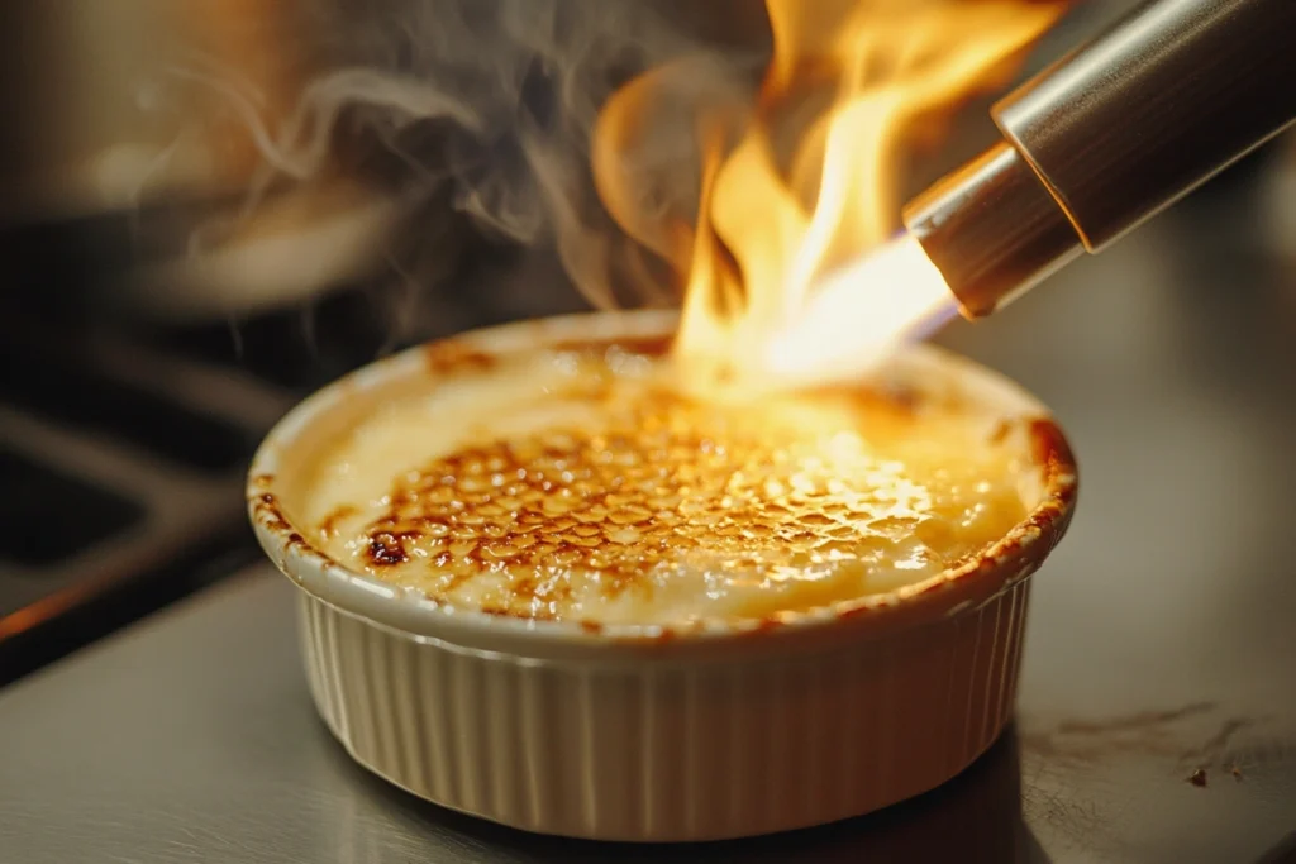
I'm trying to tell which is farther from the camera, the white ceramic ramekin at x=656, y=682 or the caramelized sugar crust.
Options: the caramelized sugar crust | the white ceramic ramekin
the caramelized sugar crust
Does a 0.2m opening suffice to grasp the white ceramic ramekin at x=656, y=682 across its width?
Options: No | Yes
Yes
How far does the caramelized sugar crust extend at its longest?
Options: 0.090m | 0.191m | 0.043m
0.090m
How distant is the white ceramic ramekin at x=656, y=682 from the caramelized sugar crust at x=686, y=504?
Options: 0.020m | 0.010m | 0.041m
0.041m
